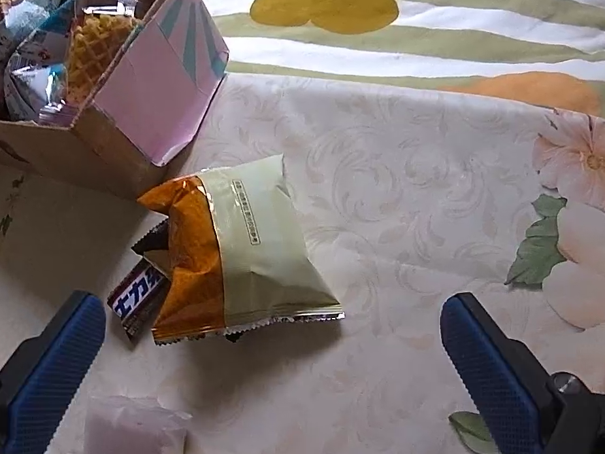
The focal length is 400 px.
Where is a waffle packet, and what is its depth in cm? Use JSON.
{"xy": [242, 269], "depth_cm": 20.2}
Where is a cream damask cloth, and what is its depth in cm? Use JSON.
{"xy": [321, 443], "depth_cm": 19.1}
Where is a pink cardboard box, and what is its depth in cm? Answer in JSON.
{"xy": [151, 106], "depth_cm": 28.4}
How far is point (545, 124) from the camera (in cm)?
23.5
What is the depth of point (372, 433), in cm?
18.6
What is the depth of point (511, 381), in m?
0.07
